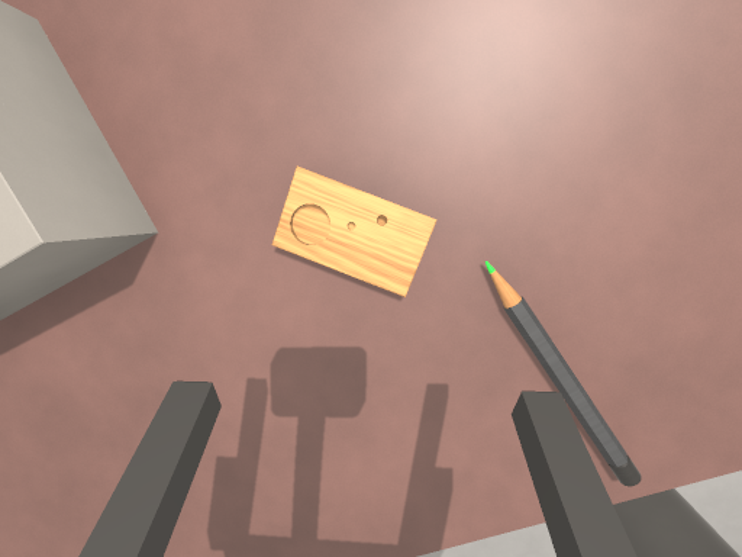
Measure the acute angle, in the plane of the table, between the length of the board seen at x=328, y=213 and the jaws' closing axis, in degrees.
19
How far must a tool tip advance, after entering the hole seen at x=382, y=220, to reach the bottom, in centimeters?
0.5
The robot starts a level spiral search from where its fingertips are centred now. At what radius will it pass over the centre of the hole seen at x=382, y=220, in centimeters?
4.8
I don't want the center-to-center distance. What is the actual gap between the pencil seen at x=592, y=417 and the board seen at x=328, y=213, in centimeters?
3.0
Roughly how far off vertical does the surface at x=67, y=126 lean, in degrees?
0
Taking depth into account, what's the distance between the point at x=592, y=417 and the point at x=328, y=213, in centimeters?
16.5
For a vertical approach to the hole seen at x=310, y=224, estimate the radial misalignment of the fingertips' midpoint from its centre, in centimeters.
5.8
